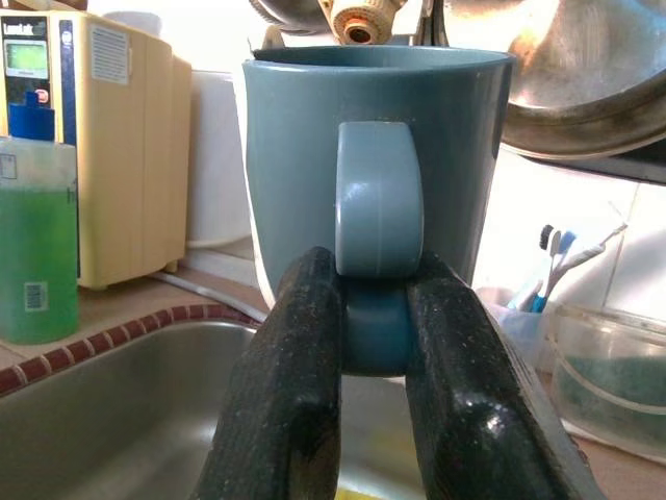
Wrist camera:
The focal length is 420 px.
### Which is nearest the camera out of pixel 523,97 and pixel 160,409?
a) pixel 523,97
b) pixel 160,409
a) pixel 523,97

### Length of the straight line joining pixel 523,97 and pixel 110,371?
a) 0.446 m
b) 0.266 m
c) 0.747 m
d) 0.159 m
a) 0.446 m

### In the actual world, pixel 112,144 is how far from pixel 406,304?
a) 0.436 m
b) 0.249 m
a) 0.436 m

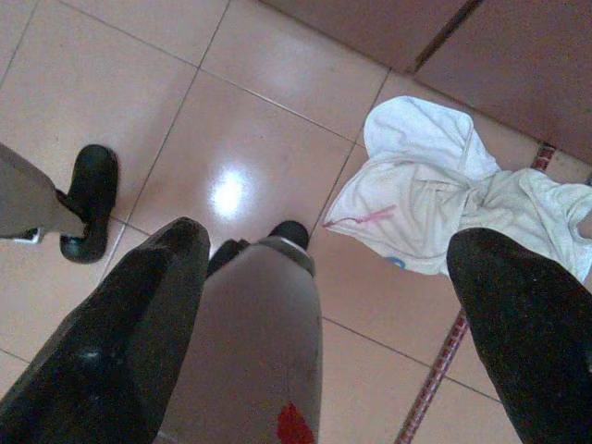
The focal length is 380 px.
### Length of the straight line joining pixel 363,315 and pixel 398,176?
a) 0.148 m
b) 0.252 m
c) 0.052 m
d) 0.087 m
b) 0.252 m

### In the actual world, pixel 435,315 is how far from pixel 68,210?
a) 1.036 m
b) 0.613 m
c) 0.362 m
b) 0.613 m

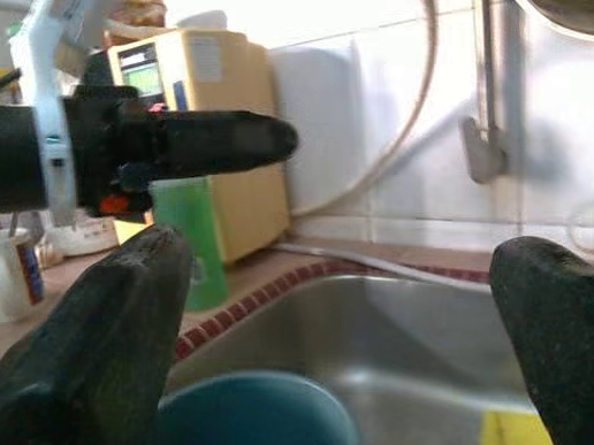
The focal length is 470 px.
### Length of the straight line joining pixel 132,191 and pixel 548,374?
a) 0.114 m
b) 0.168 m
c) 0.248 m
d) 0.077 m
b) 0.168 m

### In the actual world, pixel 517,60 is how far from pixel 457,122?
a) 0.054 m
b) 0.142 m
c) 0.033 m
d) 0.088 m
d) 0.088 m

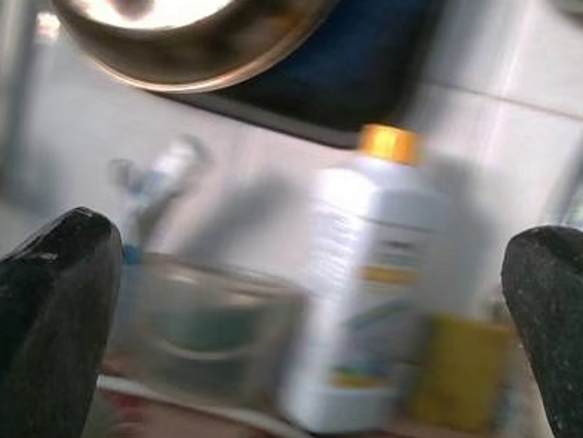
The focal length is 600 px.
### Length of the straight line joining pixel 257,155 and pixel 198,213?
a) 0.036 m
b) 0.072 m
b) 0.072 m

### In the actual world, pixel 166,279 is how far from pixel 68,267?
a) 0.146 m
b) 0.345 m
c) 0.225 m
d) 0.095 m
b) 0.345 m

